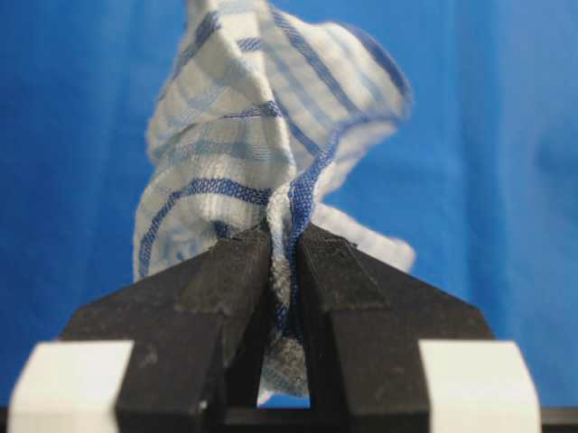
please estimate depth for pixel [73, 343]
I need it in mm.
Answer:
91 mm
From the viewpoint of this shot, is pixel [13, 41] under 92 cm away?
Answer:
Yes
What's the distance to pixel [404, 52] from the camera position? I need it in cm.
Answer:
46.2 cm
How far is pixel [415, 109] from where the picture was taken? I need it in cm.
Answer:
44.7 cm
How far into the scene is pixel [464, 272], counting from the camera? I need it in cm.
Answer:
11.1 cm
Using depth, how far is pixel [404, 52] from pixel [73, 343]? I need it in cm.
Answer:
42.2 cm
